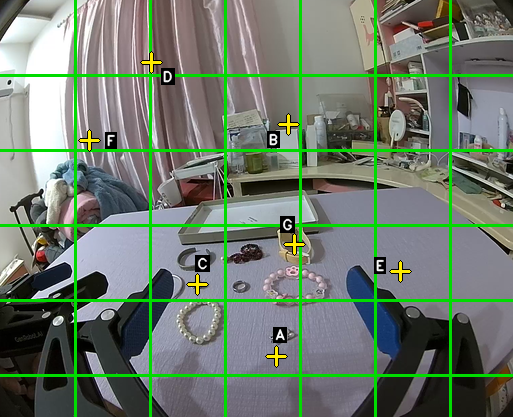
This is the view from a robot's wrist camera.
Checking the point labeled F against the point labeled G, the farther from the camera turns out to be the point labeled F.
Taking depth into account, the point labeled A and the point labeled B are 124.8 cm apart.
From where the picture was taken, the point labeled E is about 26.0 cm away.
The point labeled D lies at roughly 92.8 cm from the camera.
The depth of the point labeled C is 30.5 cm.
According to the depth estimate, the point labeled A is 18.6 cm from the camera.
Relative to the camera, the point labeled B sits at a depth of 121.5 cm.
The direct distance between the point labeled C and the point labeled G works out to 18.9 cm.
